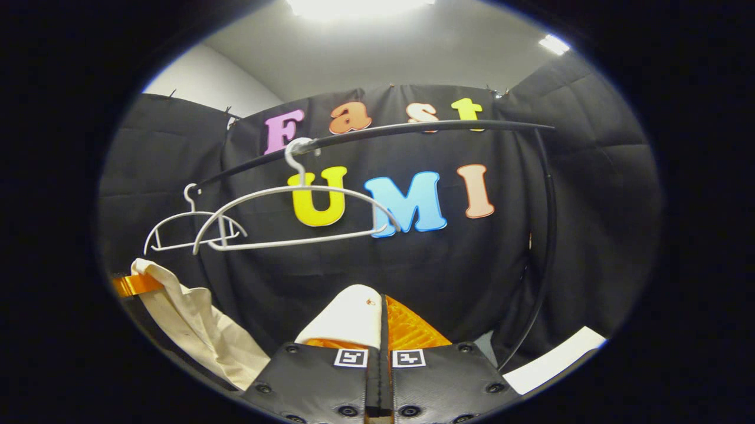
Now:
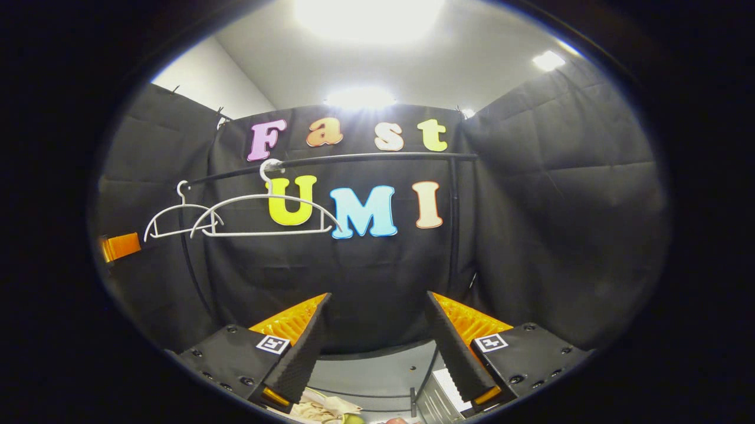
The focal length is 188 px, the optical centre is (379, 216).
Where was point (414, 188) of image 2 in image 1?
[460, 173]
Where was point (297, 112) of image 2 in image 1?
[314, 100]
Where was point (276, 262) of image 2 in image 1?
[308, 268]
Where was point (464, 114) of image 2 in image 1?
[495, 93]
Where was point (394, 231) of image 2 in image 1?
[443, 223]
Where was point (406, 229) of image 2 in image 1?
[455, 220]
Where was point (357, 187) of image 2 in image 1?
[395, 176]
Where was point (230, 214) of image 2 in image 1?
[251, 219]
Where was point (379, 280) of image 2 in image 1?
[428, 281]
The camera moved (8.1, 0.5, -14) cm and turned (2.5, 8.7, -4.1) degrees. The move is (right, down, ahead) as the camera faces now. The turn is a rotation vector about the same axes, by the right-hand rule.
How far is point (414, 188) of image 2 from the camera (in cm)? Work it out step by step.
In image 1: (460, 173)
Lens distortion: too large to triangulate
Estimated depth ~ 102.2 cm
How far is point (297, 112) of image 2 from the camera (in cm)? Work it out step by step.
In image 1: (314, 100)
Lens distortion: too large to triangulate
Estimated depth ~ 97.3 cm
